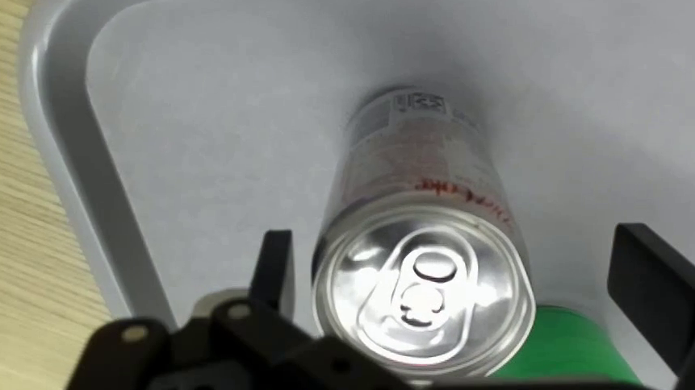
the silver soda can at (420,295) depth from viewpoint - 5.6 inches
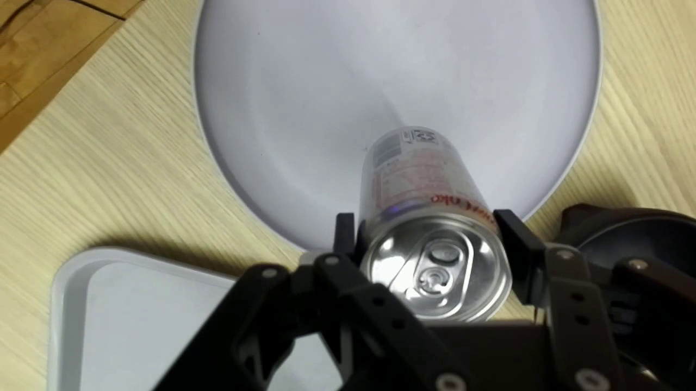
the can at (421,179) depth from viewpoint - 6.1 inches
